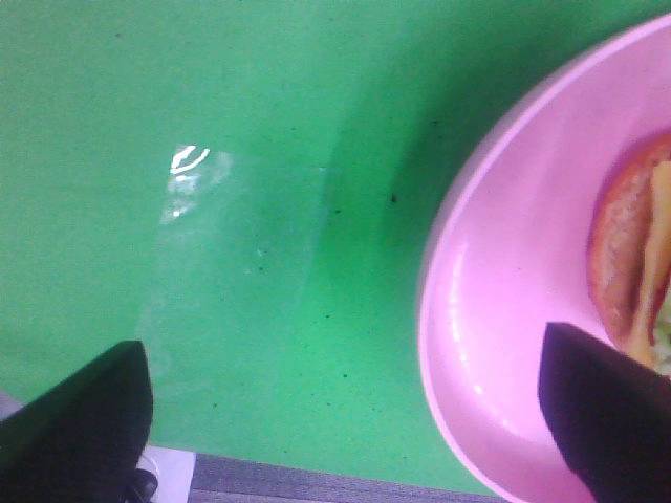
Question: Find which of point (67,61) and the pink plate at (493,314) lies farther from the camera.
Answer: The pink plate at (493,314) is more distant.

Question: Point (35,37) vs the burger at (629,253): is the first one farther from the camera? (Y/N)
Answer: N

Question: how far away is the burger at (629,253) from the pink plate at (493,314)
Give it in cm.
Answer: It comes to 5.5 centimeters.

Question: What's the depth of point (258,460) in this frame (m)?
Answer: Close to 0.233 meters.

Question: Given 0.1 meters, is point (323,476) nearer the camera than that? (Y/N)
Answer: N

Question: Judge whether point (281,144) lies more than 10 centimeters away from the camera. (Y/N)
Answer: Y

